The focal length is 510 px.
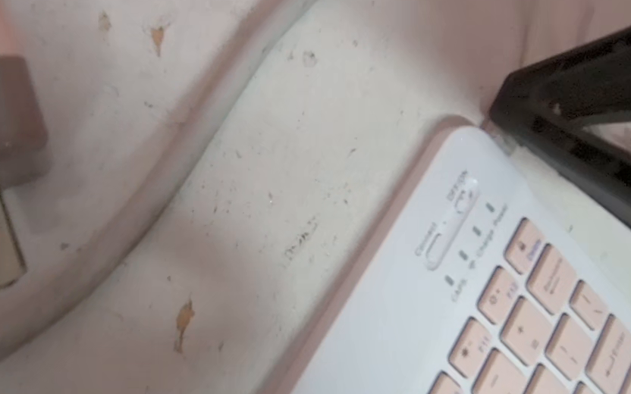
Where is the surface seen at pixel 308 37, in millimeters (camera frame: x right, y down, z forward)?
(-3, -39, 133)

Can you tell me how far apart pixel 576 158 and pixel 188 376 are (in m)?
0.109

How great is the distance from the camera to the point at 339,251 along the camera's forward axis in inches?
5.32

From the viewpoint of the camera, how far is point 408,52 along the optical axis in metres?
0.148

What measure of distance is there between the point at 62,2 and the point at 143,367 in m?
0.078

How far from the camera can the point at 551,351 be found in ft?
0.547

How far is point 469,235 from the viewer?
0.154 meters

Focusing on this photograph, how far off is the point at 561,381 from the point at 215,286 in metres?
0.114

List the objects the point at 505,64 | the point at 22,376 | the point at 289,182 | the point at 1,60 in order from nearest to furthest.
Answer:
the point at 1,60 < the point at 22,376 < the point at 289,182 < the point at 505,64

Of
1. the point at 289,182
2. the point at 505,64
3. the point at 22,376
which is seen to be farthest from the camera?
the point at 505,64

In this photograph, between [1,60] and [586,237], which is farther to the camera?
[586,237]

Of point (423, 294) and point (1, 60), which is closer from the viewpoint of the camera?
point (1, 60)

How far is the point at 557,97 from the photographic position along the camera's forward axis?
5.90 inches

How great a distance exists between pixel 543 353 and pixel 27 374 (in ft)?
0.470

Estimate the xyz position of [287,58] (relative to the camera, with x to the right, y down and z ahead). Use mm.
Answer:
(-8, -33, 130)

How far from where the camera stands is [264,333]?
125mm

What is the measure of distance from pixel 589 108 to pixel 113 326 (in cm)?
13.3

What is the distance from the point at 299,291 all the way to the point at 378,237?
27 millimetres

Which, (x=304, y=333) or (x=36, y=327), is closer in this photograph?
(x=36, y=327)

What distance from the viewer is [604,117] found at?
0.474 feet

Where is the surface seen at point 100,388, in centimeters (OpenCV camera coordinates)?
(-4.7, 3.9, 10.6)

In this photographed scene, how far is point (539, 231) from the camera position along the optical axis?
0.548 ft

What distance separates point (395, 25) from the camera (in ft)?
0.479
